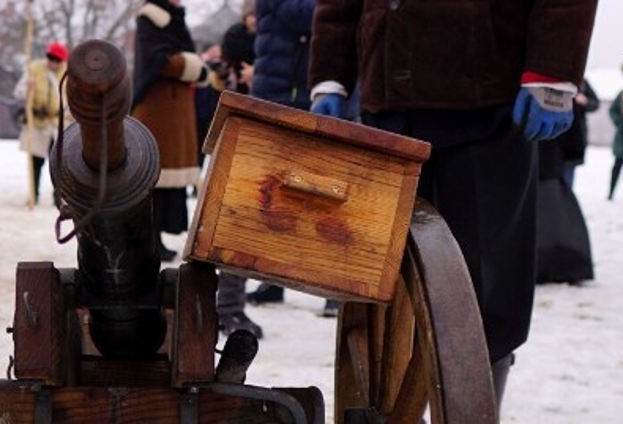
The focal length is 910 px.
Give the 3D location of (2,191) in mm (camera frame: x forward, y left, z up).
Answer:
(11039, 3838, 243)

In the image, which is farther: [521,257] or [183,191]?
[183,191]

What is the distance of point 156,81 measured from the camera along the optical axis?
16.9 feet

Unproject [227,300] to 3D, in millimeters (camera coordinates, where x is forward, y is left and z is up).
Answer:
(4027, 370, -383)

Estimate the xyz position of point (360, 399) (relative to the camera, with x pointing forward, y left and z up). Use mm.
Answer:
(2158, -107, -424)

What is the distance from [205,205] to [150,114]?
3.90 metres

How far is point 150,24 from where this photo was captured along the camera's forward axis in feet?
16.6

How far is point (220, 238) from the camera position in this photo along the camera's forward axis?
147 cm

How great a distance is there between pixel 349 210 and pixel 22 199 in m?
9.46

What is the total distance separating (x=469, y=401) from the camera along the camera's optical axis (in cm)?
133

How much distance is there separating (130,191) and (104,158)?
0.13 meters

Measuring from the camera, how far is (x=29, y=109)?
32.8ft

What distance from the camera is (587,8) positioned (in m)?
2.14

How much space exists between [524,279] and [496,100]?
17.4 inches

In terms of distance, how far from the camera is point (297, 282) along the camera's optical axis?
1.47 metres

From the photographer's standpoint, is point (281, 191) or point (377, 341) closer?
point (281, 191)

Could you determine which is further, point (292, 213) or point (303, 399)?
point (303, 399)

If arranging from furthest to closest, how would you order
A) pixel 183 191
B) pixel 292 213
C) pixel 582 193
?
pixel 582 193, pixel 183 191, pixel 292 213

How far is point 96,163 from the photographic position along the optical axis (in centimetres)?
152

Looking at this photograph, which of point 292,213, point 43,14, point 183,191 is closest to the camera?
point 292,213

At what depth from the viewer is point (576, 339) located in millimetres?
4510

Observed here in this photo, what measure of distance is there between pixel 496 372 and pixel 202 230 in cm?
124

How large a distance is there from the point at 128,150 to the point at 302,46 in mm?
2692
